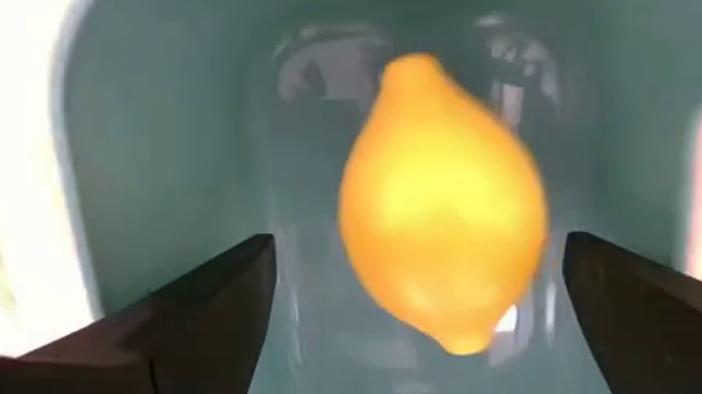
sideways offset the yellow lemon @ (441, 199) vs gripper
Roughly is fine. right 2 mm
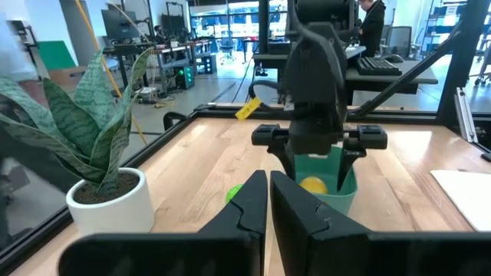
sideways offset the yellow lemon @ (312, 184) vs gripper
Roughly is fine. right 87 mm
